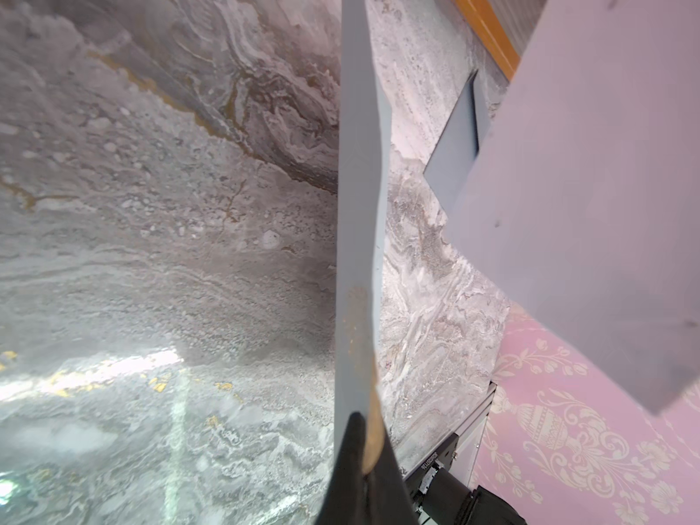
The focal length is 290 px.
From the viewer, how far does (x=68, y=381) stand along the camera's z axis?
0.124m

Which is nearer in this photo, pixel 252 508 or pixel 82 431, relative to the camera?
pixel 82 431

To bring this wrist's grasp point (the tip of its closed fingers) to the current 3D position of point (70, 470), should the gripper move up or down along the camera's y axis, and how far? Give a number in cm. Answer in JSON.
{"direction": "down", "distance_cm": 3.4}

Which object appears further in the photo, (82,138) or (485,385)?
(485,385)

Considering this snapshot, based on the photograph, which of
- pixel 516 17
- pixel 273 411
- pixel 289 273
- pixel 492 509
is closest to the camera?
pixel 289 273

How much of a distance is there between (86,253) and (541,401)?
30.56 inches

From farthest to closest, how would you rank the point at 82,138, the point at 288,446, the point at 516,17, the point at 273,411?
the point at 516,17 > the point at 288,446 > the point at 273,411 > the point at 82,138

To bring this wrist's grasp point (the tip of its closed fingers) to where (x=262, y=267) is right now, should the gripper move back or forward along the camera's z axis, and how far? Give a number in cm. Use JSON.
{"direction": "forward", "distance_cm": 7.4}

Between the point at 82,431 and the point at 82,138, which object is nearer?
the point at 82,138

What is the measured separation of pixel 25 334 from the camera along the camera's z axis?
0.112 m

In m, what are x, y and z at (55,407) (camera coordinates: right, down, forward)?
(-0.116, 0.054, 0.123)

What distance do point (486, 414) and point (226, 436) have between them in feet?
2.263

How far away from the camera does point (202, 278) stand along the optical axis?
0.149 meters

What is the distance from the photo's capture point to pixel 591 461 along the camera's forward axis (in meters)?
0.564

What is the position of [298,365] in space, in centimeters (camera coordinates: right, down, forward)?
(-3.6, 6.8, 21.1)

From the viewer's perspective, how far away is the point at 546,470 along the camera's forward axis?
62.0 cm

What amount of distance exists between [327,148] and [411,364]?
9.85 inches

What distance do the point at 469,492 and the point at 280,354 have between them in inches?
16.05

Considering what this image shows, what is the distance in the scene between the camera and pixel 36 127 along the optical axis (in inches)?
3.93

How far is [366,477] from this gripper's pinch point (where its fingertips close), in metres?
0.027

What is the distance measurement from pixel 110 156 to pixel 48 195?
0.073 ft

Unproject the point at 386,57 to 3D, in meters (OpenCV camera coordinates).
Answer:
(0.025, -0.127, 0.192)

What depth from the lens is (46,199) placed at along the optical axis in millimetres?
106

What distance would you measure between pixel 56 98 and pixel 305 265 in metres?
0.124

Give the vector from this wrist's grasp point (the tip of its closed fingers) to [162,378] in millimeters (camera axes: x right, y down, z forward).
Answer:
(-96, 3, 53)

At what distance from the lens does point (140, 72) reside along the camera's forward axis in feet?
0.370

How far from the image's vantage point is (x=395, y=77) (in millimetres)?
202
